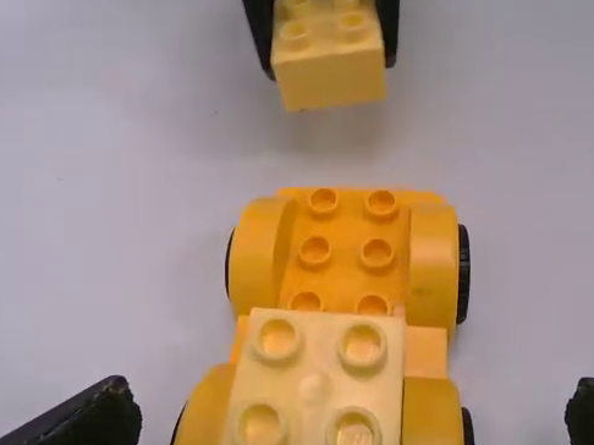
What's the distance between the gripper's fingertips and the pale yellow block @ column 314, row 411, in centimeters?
1.0 cm.

